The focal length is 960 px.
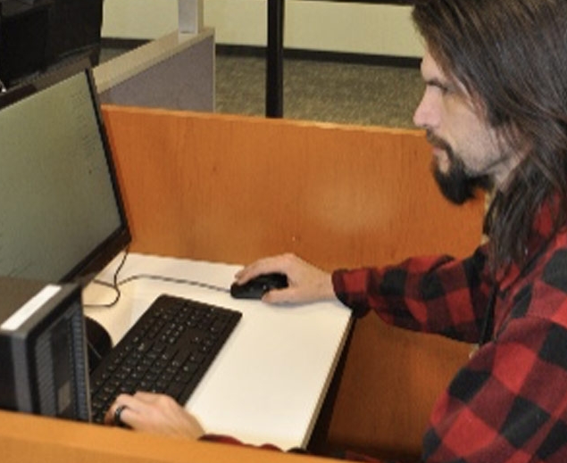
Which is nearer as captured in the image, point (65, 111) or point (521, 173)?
point (521, 173)

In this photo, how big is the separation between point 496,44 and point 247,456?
0.56 m

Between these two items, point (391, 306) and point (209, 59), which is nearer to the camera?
point (391, 306)

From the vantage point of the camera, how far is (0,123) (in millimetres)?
1260

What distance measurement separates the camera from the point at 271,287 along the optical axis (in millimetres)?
1605

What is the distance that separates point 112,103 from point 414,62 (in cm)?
290

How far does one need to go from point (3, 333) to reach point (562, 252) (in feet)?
1.85

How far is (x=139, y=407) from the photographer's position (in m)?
1.05

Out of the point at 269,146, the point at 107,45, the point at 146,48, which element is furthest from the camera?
the point at 107,45

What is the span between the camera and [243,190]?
1.71 metres

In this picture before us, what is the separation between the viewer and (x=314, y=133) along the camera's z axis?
165 cm

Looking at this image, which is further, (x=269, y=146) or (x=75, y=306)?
(x=269, y=146)

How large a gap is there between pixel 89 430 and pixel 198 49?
1869 mm

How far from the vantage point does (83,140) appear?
4.87ft

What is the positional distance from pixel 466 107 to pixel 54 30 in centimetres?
146

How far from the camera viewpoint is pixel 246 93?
4.95 metres

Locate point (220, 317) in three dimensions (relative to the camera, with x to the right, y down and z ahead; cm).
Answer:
(-10, 14, 152)

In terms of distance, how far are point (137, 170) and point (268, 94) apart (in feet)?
8.80

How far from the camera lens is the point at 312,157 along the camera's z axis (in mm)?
1662

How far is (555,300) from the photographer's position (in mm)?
944

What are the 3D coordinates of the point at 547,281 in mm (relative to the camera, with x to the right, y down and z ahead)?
(269, 51, 962)

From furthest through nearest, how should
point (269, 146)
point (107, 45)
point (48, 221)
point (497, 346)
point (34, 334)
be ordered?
point (107, 45) → point (269, 146) → point (48, 221) → point (497, 346) → point (34, 334)

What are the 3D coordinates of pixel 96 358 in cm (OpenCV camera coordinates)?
(-27, 18, 137)
